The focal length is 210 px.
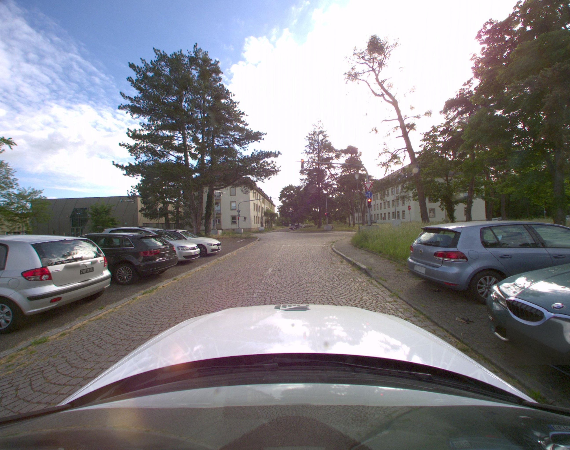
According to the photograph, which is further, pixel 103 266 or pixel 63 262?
pixel 103 266

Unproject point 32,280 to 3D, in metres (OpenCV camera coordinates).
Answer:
(-4.14, 0.90, 3.44)

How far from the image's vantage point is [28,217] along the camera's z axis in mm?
30970

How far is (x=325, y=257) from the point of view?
32.1ft

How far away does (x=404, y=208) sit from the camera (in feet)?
186

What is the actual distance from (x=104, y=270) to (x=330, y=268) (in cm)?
614

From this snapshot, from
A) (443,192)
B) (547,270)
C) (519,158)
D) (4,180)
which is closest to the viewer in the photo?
(547,270)

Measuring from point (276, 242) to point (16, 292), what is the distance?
53.1ft

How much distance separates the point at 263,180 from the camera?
23.5 meters

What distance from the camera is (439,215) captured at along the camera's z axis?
51.2 metres

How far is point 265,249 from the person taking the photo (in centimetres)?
1375

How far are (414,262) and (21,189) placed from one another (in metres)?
49.3

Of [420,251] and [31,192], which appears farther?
[31,192]

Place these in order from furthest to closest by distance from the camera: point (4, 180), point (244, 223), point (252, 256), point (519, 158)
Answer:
1. point (244, 223)
2. point (4, 180)
3. point (519, 158)
4. point (252, 256)

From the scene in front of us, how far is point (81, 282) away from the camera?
405 cm

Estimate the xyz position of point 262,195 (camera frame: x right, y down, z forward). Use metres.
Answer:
(-9.01, -9.52, 71.44)

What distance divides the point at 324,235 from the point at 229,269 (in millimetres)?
21105

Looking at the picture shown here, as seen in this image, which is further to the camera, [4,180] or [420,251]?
[4,180]

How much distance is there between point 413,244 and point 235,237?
21790 millimetres

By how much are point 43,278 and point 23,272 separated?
265 mm

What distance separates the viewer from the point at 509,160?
16.7 meters

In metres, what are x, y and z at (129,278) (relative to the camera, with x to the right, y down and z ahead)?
(-4.47, 1.53, 5.99)

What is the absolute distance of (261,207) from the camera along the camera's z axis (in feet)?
231
